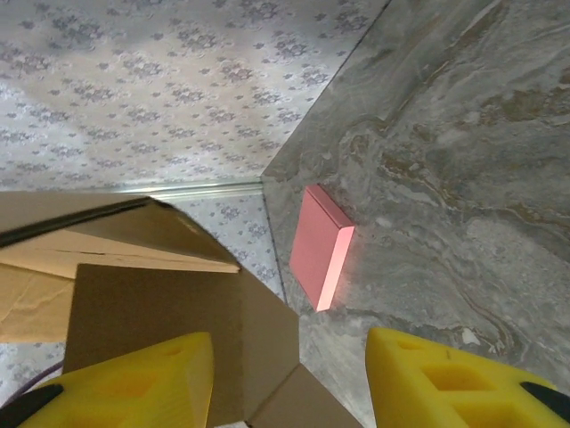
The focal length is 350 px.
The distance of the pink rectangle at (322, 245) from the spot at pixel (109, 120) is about 405mm.
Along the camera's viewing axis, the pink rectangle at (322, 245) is 603mm out.
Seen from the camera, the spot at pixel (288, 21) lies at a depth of 436mm.
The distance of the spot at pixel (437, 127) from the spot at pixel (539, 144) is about 112mm.
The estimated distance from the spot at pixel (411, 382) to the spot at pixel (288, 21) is 463mm.
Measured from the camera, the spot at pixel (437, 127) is 388mm away.
